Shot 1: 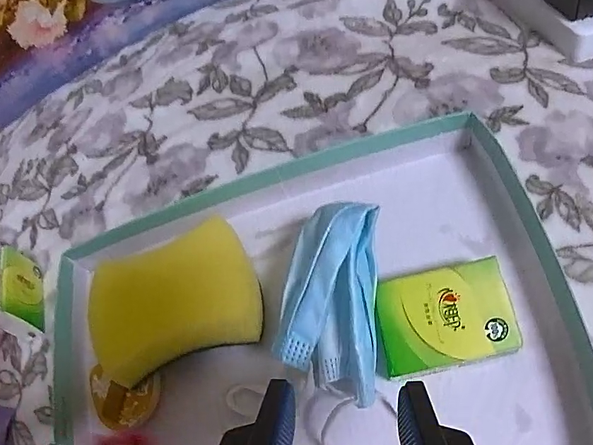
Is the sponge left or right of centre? left
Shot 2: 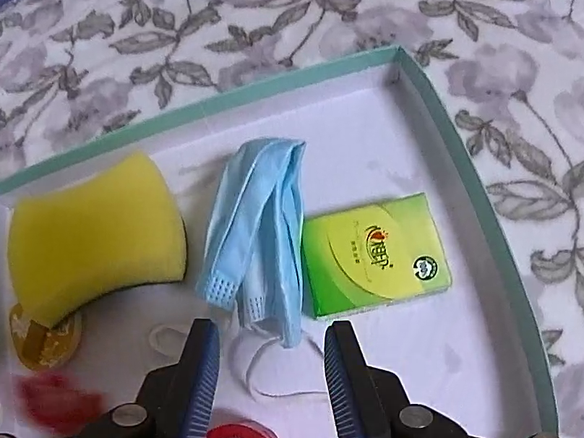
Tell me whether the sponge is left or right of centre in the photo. left
